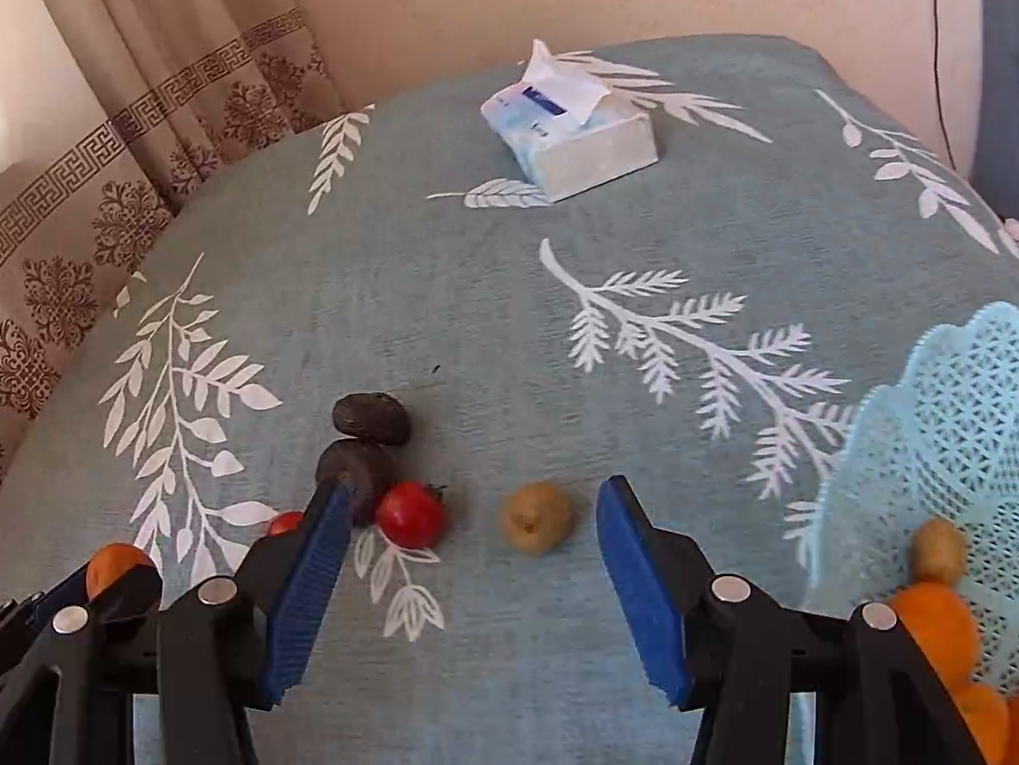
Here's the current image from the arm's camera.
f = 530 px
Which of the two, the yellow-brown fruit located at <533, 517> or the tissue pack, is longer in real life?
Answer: the tissue pack
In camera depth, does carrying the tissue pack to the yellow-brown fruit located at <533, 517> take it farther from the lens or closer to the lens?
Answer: closer
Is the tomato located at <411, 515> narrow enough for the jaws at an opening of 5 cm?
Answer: yes
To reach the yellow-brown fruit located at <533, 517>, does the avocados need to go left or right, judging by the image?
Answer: right
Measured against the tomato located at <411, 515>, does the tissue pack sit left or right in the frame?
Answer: right
